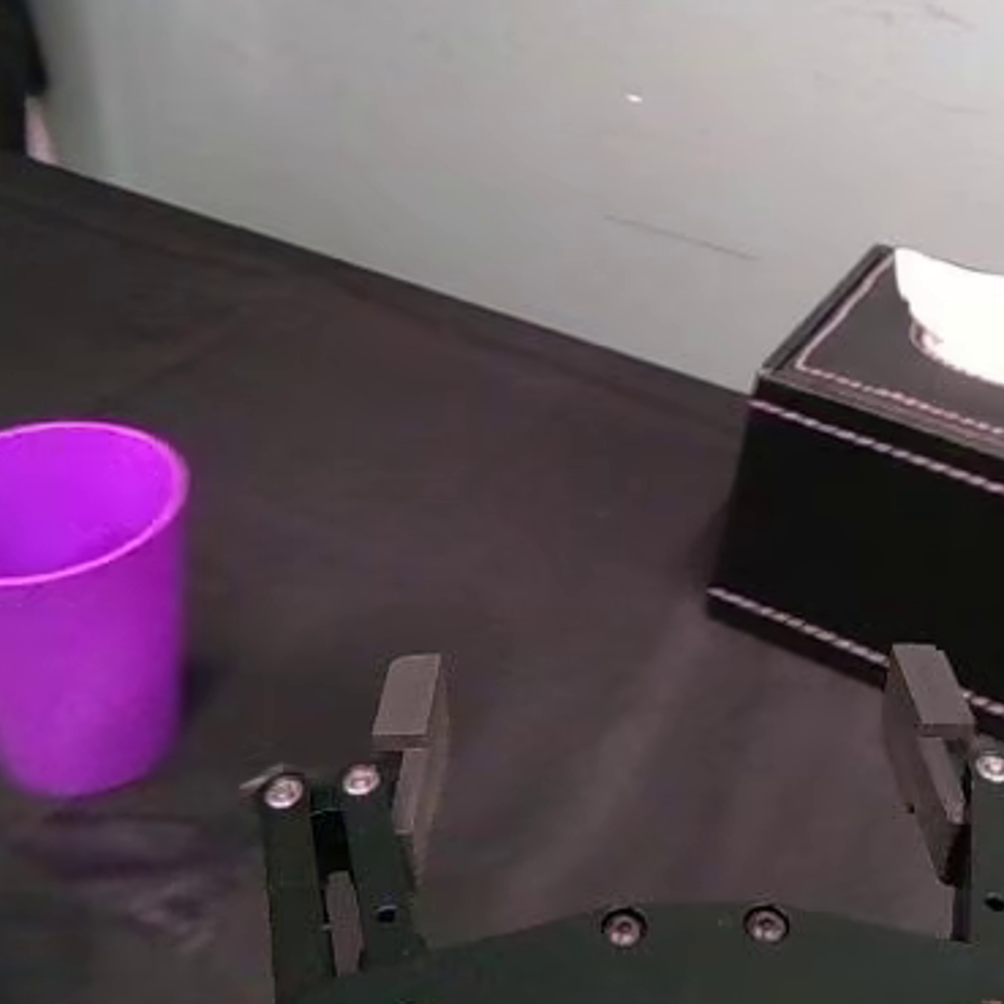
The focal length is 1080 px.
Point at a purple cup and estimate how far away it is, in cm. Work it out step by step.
Pixel: (34, 540)
Opposite edges: (32, 425), (32, 790)
Span in pixels = 790 - 425 = 365 px
Actual span ≈ 9.4 cm
Distance from the camera = focal length × actual span / span in pixels = 1080 × 9.4 / 365 = 27.8 cm
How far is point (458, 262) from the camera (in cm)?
87.5
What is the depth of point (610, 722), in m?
0.32
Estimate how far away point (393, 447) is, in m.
0.43
